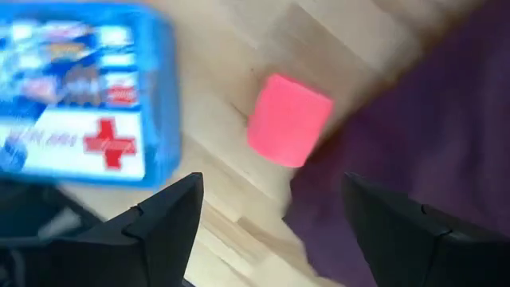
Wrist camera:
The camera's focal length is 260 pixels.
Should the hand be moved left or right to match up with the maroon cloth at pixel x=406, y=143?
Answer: right
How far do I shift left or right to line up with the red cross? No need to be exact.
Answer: 11 centimetres to the left, roughly.
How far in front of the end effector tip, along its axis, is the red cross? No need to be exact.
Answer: Looks like 8 centimetres.
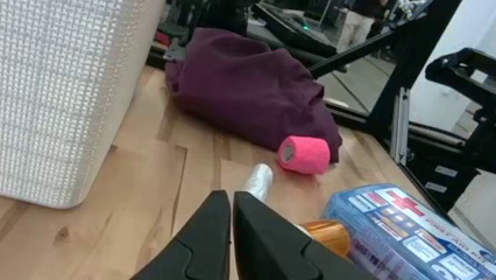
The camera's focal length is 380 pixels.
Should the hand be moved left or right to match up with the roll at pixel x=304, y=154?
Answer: right
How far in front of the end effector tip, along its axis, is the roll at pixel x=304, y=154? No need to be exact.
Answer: Looks like 35 centimetres.
